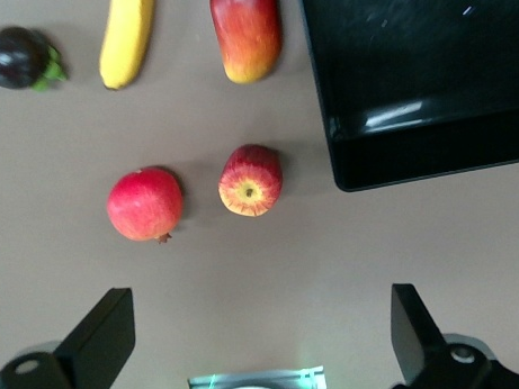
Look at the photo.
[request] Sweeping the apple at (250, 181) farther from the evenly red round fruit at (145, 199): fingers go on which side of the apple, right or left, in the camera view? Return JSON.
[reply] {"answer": "left"}
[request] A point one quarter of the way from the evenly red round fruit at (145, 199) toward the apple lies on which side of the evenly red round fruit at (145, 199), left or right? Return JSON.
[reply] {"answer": "right"}
